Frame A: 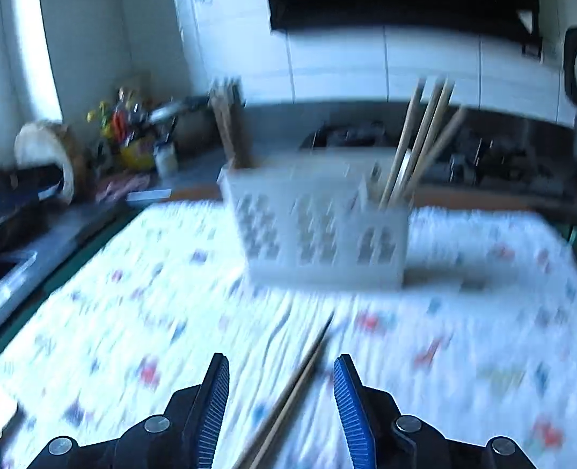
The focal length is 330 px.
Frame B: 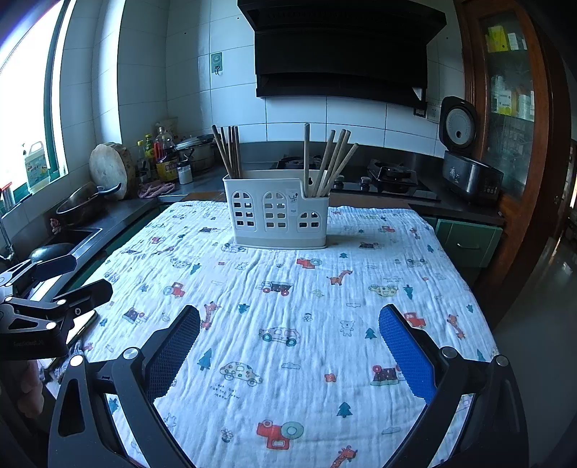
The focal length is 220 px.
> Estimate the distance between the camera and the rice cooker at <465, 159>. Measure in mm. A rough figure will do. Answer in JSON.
{"answer_mm": 692}
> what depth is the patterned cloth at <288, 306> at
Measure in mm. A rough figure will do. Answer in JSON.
{"answer_mm": 310}
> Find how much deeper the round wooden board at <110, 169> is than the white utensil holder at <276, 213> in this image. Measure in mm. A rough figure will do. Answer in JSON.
{"answer_mm": 323}
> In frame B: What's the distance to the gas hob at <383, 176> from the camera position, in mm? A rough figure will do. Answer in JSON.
{"answer_mm": 864}
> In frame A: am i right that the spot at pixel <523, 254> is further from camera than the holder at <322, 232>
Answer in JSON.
{"answer": true}
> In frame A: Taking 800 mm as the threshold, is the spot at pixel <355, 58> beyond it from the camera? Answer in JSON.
{"answer": true}
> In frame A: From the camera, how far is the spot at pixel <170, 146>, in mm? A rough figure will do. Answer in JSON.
{"answer_mm": 904}
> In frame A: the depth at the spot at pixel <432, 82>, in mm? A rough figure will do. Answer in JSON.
{"answer_mm": 959}
